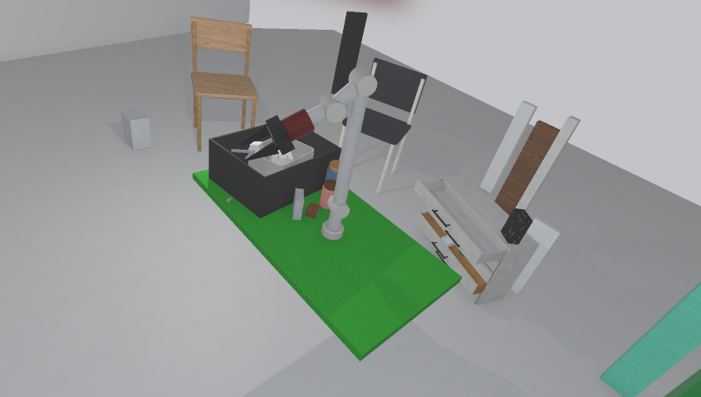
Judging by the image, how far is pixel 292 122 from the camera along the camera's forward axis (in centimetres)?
101.9

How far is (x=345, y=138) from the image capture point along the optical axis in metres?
1.136

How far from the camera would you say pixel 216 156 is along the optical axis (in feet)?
4.546

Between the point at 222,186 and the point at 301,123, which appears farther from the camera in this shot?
the point at 222,186

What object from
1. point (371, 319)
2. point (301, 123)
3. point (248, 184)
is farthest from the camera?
point (248, 184)

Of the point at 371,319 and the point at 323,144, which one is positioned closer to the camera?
the point at 371,319

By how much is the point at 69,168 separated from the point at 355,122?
2.210 meters

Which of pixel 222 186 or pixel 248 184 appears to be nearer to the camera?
pixel 248 184

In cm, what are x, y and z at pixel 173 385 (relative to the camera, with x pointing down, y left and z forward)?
(73.3, 69.4, 150.2)

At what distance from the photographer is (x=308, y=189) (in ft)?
4.927

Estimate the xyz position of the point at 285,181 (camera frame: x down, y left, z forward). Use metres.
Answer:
(-0.060, 0.229, 1.353)

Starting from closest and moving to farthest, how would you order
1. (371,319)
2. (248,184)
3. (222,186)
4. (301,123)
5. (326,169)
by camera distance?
(301,123) < (371,319) < (248,184) < (222,186) < (326,169)

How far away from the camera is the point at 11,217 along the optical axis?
1.996 metres

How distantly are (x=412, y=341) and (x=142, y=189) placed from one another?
1.846m

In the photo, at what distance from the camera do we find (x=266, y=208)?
1348 mm

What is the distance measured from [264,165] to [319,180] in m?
0.235

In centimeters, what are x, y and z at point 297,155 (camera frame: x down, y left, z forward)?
(-17.7, 21.7, 156.5)

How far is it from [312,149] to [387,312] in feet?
2.287

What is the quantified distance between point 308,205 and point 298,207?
0.250 feet

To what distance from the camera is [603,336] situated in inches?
87.81

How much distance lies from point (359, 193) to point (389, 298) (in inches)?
69.02

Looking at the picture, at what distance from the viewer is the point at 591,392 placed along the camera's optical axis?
1897mm

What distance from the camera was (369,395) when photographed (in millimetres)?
1640
